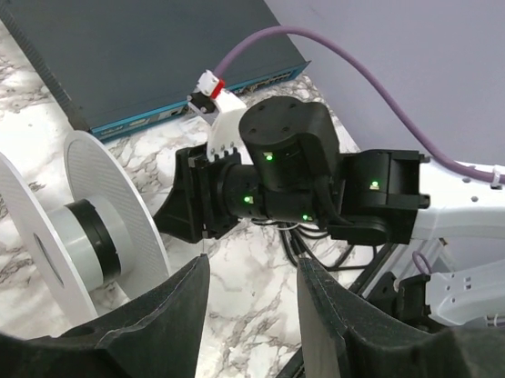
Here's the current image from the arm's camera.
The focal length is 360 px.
Query: How far forward must the end effector still travel before its fingertips come level with the spool? Use a full sentence.
Result: For the fingertips to be even with the spool, the arm must advance 10.1 cm.
Query: In a straight line, how far is the marble from the fingertips? Use a full sentence.
Result: From the fingertips, the distance to the marble comes to 37.5 cm.
Query: Left or right: which way must the jaws travel to line up with the spool? Use a full sentence.
Result: The spool is positioned to the gripper's left.
